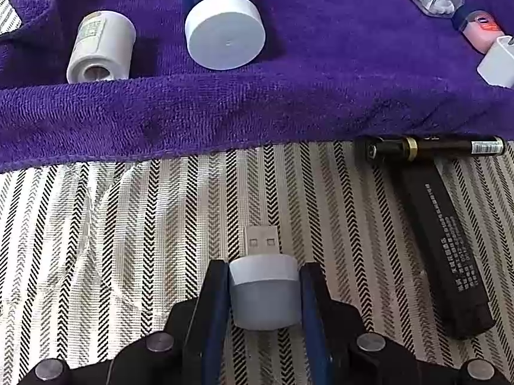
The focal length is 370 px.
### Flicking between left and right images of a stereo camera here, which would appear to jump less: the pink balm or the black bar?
the pink balm

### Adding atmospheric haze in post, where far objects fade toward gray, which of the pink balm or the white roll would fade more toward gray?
the pink balm

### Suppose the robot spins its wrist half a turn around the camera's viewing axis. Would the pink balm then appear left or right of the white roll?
left

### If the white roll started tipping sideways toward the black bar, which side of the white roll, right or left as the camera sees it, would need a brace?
right

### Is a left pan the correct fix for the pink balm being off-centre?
no

